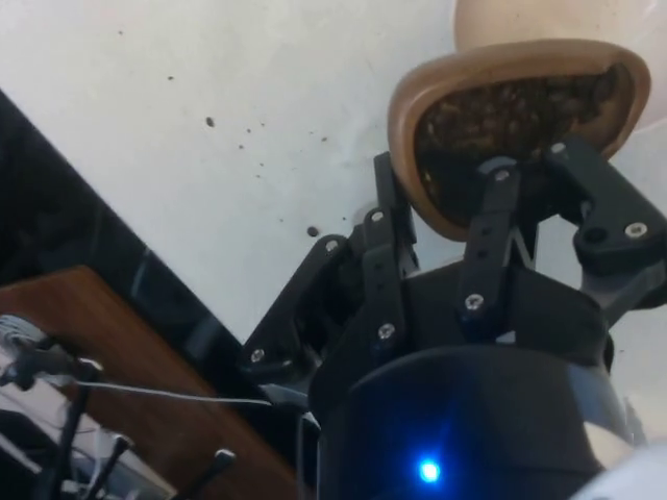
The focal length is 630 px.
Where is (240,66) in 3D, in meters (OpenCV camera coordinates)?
(-0.065, -0.132, 0.432)

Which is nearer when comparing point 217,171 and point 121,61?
point 121,61

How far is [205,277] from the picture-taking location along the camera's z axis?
2.073ft

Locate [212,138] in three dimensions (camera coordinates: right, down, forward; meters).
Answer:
(-0.096, -0.095, 0.491)

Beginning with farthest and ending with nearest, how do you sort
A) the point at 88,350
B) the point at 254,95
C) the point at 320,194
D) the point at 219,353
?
the point at 88,350
the point at 219,353
the point at 320,194
the point at 254,95

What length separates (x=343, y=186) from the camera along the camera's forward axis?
475 mm

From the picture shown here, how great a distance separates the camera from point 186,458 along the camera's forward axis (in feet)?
3.651

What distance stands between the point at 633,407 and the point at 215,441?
672 mm

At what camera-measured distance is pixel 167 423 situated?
1.033m

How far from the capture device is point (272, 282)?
1.959ft

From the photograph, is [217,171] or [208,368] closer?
[217,171]

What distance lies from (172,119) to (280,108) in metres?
0.099

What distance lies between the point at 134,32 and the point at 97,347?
0.589 m

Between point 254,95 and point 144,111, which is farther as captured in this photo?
point 144,111

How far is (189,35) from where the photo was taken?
0.430 m

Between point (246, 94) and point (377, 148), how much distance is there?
0.100 metres

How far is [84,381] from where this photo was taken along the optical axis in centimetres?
95.8

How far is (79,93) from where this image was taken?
510 mm

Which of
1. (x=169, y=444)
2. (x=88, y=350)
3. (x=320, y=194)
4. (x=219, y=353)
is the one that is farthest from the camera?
(x=169, y=444)

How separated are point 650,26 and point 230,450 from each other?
873 millimetres

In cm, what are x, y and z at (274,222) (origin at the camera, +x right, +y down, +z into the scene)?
(-5.2, -3.3, 53.4)

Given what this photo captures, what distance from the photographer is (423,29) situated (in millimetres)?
365

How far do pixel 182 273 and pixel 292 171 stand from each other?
0.216m
